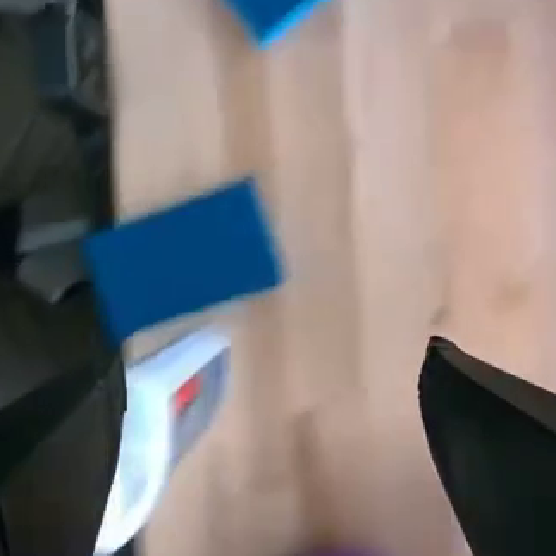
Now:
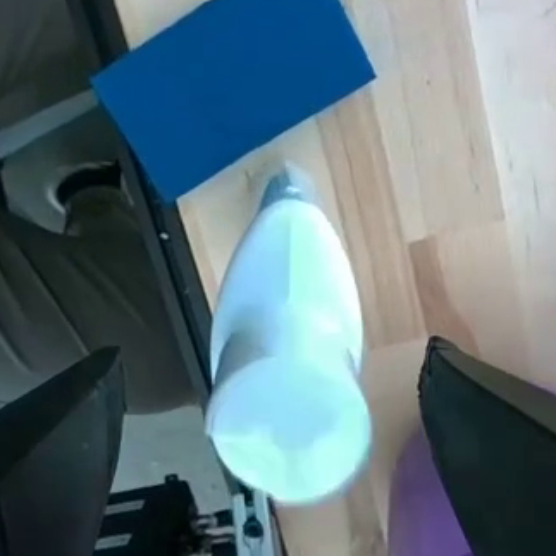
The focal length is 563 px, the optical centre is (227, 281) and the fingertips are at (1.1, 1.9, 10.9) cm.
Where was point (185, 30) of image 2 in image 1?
[159, 220]
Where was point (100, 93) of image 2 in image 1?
[92, 251]
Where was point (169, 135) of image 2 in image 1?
[132, 289]
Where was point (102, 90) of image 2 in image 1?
[93, 249]
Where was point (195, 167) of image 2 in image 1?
[148, 313]
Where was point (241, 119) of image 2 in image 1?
[185, 290]
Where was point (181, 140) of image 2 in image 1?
[140, 294]
